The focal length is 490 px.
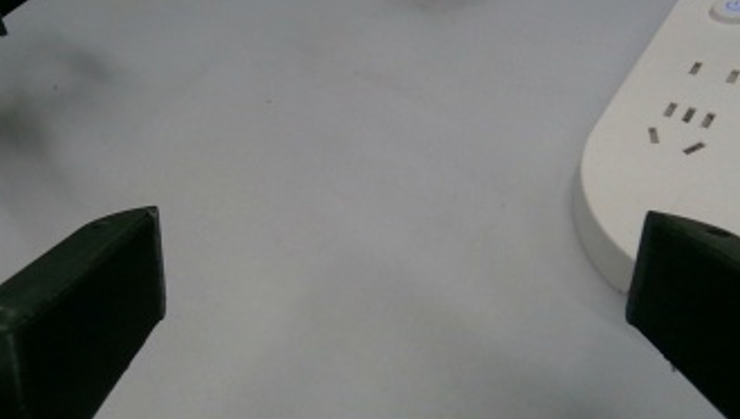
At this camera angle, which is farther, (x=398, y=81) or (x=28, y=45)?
(x=28, y=45)

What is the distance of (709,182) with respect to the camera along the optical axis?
0.170 metres

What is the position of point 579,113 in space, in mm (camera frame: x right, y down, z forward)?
(99, -46, 233)

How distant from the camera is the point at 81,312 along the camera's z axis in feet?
0.212

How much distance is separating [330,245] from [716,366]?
6.73 inches

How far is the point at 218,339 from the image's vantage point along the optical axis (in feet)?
0.731

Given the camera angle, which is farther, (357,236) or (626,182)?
(357,236)

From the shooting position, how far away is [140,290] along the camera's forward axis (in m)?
0.080

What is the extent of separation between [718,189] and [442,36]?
6.57 inches

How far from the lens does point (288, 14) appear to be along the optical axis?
33.7cm

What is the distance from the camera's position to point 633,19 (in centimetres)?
25.3

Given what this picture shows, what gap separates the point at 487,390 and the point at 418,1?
0.769 ft

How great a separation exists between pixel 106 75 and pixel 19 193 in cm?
11.0

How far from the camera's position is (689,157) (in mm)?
176

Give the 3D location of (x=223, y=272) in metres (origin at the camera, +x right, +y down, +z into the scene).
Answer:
(-0.074, 0.031, 0.241)

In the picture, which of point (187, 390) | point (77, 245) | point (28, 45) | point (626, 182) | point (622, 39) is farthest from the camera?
point (28, 45)

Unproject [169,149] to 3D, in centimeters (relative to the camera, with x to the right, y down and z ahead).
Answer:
(-12.6, -3.8, 29.8)

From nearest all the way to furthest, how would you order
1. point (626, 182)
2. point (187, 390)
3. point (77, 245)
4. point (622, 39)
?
point (77, 245) → point (626, 182) → point (187, 390) → point (622, 39)

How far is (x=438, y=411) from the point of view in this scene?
18.5 cm

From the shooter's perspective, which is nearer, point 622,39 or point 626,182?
point 626,182

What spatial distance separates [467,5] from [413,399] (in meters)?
0.225

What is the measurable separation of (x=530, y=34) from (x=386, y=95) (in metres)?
0.085

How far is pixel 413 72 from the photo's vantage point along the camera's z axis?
27.5cm
